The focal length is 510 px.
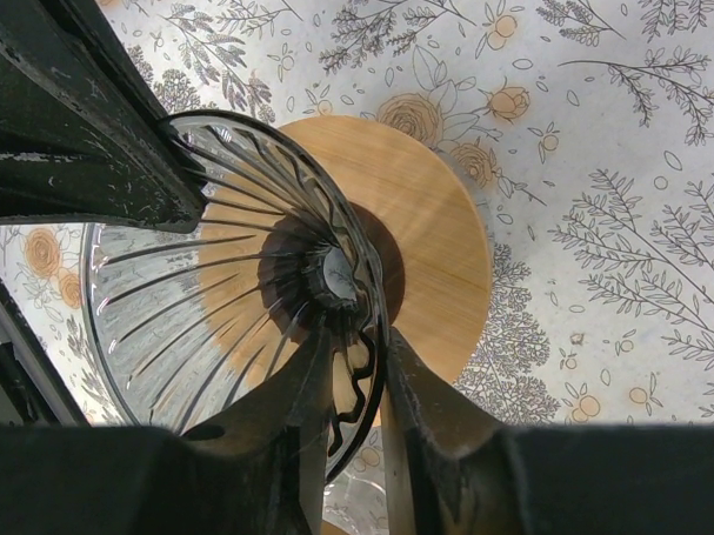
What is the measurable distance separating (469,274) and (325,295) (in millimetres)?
56

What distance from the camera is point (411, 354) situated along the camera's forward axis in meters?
0.12

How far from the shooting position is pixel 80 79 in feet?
0.37

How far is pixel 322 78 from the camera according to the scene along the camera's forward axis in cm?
29.8

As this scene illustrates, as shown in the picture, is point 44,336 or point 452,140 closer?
point 452,140

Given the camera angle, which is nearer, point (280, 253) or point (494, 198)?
point (280, 253)

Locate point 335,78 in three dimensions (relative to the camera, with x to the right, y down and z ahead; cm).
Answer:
(-1.2, -11.0, 29.6)

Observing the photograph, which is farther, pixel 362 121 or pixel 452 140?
pixel 452 140

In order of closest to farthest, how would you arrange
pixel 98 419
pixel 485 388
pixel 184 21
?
pixel 485 388
pixel 184 21
pixel 98 419

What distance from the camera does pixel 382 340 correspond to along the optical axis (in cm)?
12.8

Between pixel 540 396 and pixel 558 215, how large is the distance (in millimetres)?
98

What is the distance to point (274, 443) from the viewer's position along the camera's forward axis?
6.6 centimetres

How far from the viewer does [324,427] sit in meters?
0.11

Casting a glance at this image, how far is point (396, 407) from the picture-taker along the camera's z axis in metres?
0.09

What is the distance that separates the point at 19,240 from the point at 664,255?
0.45 meters

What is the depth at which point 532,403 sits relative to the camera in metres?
0.28

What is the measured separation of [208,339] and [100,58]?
9.6 cm

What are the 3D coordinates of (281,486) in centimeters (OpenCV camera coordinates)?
(-0.9, 2.6, 6.1)

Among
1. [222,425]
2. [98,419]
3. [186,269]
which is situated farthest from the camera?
[98,419]

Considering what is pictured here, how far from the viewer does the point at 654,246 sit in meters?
0.25

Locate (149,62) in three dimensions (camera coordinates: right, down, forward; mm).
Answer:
(-138, -137, 340)

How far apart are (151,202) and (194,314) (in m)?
0.05

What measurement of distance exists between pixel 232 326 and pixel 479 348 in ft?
0.50
